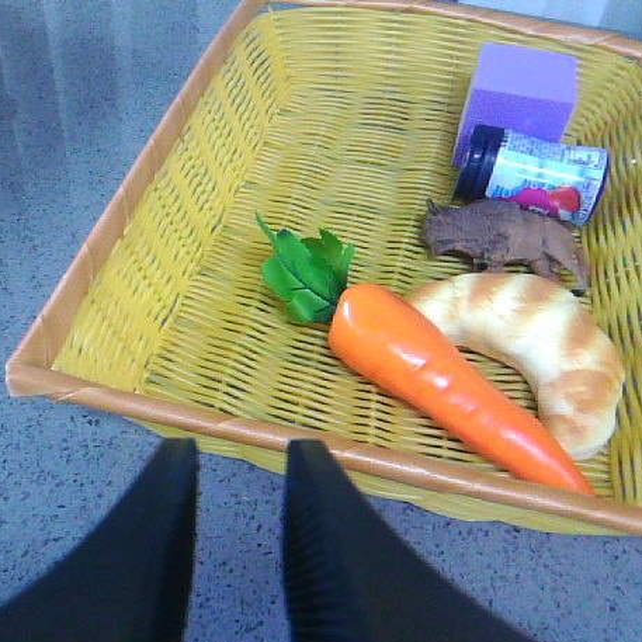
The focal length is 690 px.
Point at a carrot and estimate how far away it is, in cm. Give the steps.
Position in the image: (441, 380)
Edge pixels: (389, 393), (443, 334)
Size in the image = sqrt((443 - 389)**2 + (393 - 334)**2) = 80 px
Real size ~ 3.7 cm
Depth = focal length * real size / size in the image = 690 * 3.7 / 80 = 31.9 cm
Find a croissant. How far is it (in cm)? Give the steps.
Position in the image: (535, 344)
Edge pixels: (469, 274), (616, 414)
Size in the image = sqrt((616 - 469)**2 + (414 - 274)**2) = 203 px
Real size ~ 9.1 cm
Depth = focal length * real size / size in the image = 690 * 9.1 / 203 = 30.9 cm
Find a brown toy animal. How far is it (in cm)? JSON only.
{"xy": [506, 235], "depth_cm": 38.0}
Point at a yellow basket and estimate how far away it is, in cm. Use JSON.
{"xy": [134, 399], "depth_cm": 23.7}
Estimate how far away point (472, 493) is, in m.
0.23
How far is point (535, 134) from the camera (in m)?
0.43
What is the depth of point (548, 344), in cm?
31.8
